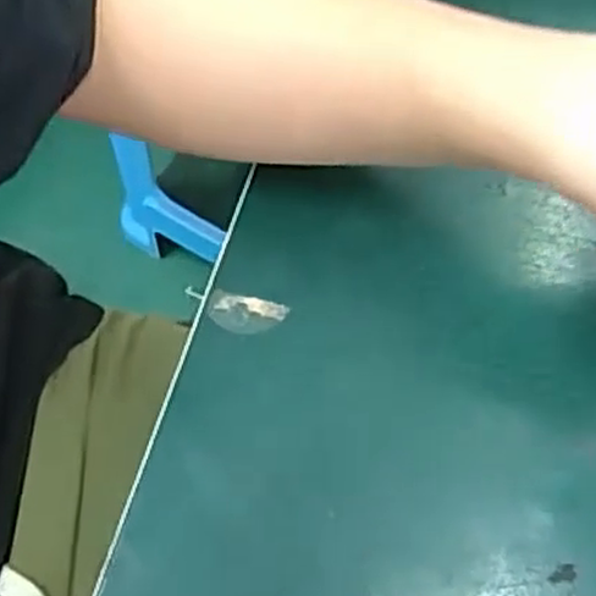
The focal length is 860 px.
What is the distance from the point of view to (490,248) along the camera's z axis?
0.351 meters

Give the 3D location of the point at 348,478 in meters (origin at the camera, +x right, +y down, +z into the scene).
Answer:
(0.020, 0.067, 0.318)

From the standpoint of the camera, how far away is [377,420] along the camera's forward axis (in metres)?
0.327

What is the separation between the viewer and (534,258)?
34.7 centimetres

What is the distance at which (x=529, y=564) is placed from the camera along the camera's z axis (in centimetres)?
29.6

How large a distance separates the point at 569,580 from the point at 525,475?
0.130 ft

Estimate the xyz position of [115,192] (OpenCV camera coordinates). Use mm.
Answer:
(-246, -144, 1219)

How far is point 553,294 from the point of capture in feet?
1.116

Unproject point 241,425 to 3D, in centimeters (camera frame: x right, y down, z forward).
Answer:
(-2.1, 4.9, 33.0)

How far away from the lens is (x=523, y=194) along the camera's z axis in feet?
1.171

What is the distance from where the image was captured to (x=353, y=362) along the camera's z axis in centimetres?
33.8

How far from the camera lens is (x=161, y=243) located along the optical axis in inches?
47.00

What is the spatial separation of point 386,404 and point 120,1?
6.92 inches

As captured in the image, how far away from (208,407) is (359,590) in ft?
0.292

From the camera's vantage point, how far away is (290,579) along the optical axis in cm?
30.3
